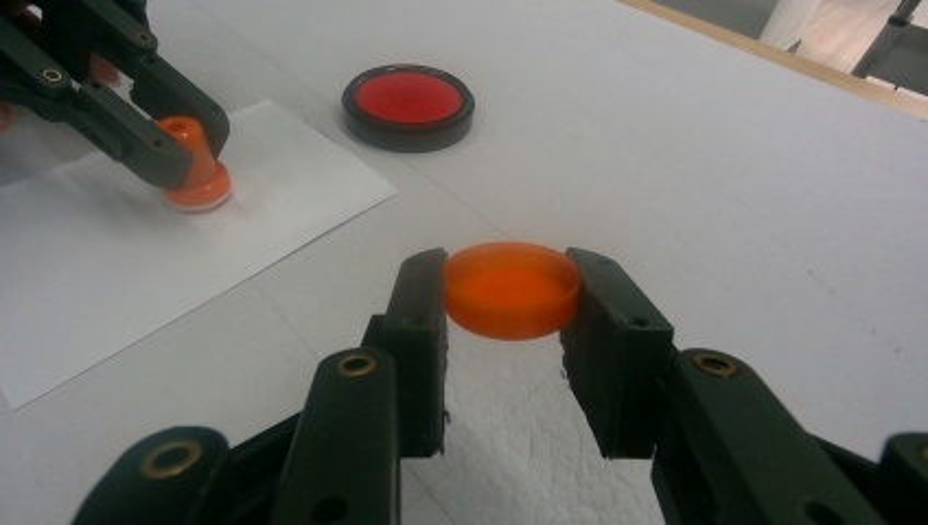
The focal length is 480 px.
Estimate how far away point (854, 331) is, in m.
0.181
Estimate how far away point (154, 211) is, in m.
0.193
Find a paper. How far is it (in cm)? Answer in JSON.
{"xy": [114, 263], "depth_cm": 17.3}
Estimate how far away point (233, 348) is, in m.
0.154
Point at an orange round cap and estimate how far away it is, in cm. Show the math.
Location: (204, 191)
Opposite edges: (192, 119), (201, 211)
Apparent size = sqrt((201 - 192)^2 + (211 - 119)^2) = 92 px
True size ≈ 3.6 cm
Distance = focal length * true size / apparent size = 480 * 3.6 / 92 = 18.8 cm
